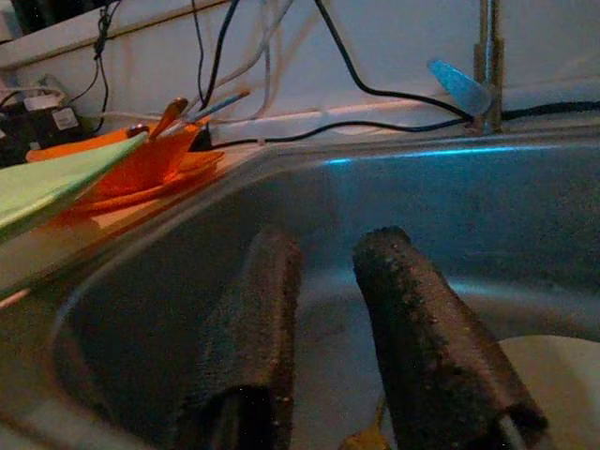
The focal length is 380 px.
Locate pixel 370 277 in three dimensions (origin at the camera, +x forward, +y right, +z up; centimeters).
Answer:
(8.5, 1.6, -1.3)

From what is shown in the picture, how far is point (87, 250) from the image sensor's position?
0.294 metres

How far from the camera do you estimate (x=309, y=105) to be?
53.5 cm

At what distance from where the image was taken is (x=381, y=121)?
0.484 m

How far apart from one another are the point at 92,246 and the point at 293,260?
0.272 metres

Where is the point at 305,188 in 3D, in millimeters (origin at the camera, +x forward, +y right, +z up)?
(445, 6, 38)

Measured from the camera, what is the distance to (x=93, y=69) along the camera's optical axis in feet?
2.224

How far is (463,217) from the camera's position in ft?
1.316

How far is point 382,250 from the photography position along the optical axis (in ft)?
0.277

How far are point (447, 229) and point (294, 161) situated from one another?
19.2cm

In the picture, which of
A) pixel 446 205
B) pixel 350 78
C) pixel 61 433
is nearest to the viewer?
pixel 61 433

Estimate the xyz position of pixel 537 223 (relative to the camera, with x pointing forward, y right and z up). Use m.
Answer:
(0.370, 0.236, -0.003)

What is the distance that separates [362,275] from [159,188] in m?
0.364

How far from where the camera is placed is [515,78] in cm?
41.9

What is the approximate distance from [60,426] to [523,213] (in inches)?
15.74

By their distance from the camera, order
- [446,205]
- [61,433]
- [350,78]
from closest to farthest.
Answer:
[61,433], [446,205], [350,78]

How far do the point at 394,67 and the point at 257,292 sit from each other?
1.484 ft

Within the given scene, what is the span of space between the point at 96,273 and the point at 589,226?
42.5 centimetres

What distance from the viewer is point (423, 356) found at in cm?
6.1

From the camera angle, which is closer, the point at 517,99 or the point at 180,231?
the point at 180,231

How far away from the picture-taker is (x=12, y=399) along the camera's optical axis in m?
0.154

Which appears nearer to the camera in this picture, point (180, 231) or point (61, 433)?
point (61, 433)
